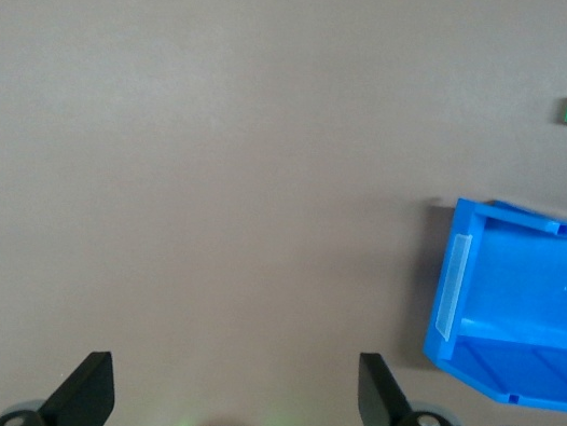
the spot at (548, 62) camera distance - 59.4 centimeters.
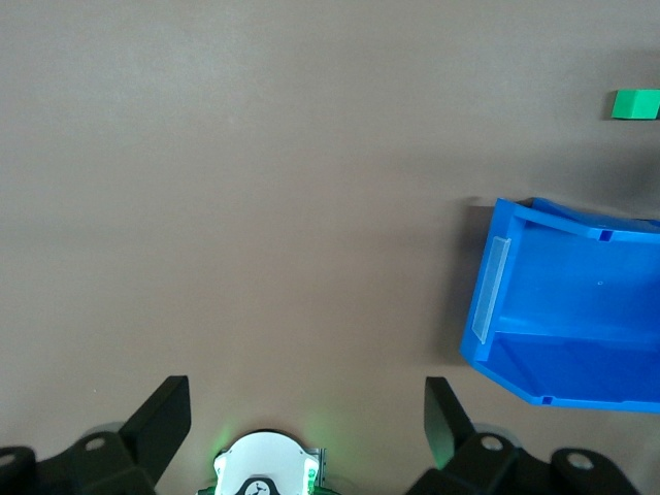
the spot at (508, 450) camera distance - 10.2 centimeters.
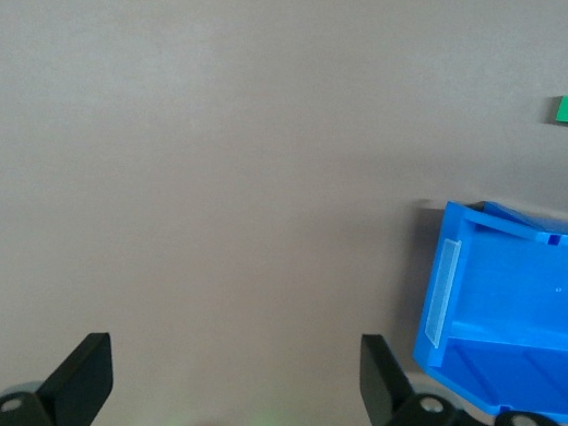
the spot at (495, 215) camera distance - 58.0 centimeters.
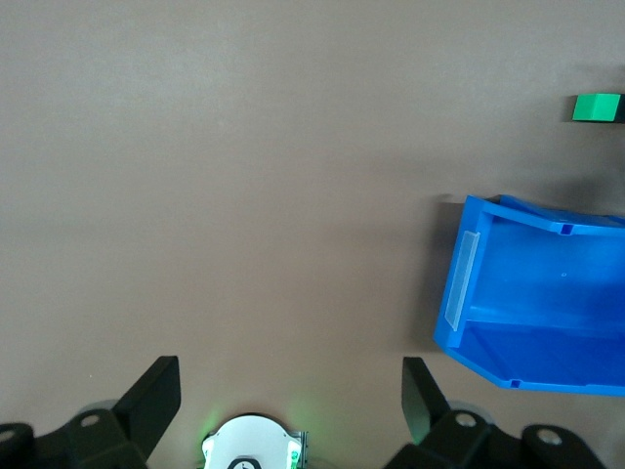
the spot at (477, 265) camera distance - 53.5 centimeters.
